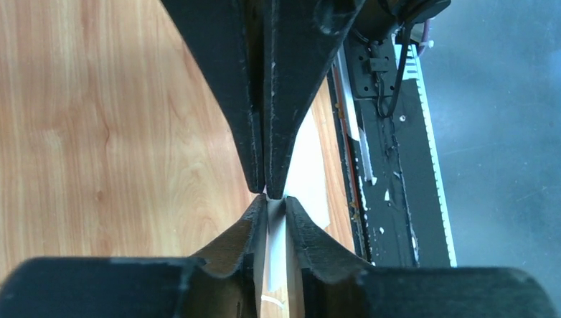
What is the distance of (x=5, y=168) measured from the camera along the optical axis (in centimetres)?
26.8

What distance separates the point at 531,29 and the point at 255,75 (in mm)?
657

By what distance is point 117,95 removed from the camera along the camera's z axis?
0.31 metres

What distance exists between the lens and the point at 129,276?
3.2cm

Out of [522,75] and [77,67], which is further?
[522,75]

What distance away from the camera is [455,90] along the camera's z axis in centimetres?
45.4

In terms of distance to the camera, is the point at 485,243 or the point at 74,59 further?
the point at 485,243

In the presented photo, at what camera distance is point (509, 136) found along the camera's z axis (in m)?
0.48

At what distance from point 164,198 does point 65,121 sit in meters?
0.12

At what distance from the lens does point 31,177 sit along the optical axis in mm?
273

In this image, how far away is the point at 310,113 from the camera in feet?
1.17

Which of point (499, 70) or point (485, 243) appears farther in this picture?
point (499, 70)

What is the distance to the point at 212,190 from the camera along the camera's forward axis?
0.32 metres

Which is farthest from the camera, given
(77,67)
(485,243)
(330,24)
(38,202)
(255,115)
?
(485,243)

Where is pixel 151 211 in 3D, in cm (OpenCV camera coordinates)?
(-12.7, 5.1, 30.1)

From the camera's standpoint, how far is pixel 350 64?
395 mm

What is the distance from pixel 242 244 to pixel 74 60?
0.31 m

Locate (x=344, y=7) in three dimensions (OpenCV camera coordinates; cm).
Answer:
(1.3, -3.1, 6.4)

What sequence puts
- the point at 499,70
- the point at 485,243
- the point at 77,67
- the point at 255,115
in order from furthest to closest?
the point at 499,70 → the point at 485,243 → the point at 77,67 → the point at 255,115

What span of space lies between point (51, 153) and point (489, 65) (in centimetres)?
59.3

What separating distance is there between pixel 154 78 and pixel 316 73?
0.29m

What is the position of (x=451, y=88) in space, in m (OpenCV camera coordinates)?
(0.249, -0.102, 0.453)

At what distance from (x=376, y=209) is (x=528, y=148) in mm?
302
